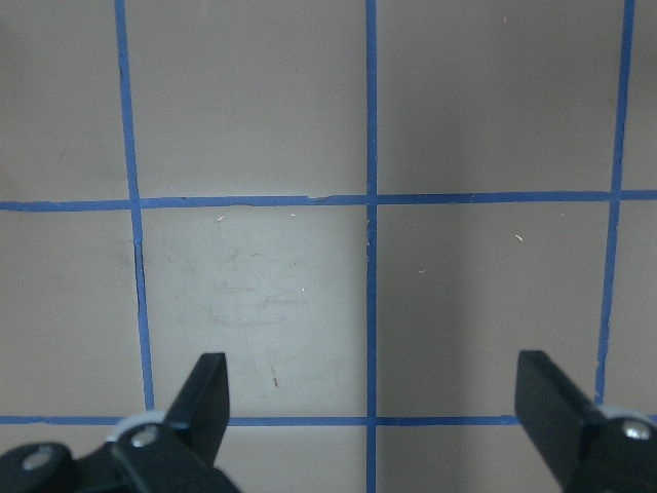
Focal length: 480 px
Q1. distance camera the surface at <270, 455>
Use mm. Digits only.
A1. 528

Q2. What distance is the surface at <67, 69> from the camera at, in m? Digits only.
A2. 0.470

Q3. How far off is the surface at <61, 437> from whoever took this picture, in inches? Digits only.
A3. 20.9

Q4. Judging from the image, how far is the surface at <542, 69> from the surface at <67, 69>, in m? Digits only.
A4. 0.462

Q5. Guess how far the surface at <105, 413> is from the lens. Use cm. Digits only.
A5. 52.5

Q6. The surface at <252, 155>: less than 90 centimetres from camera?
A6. yes

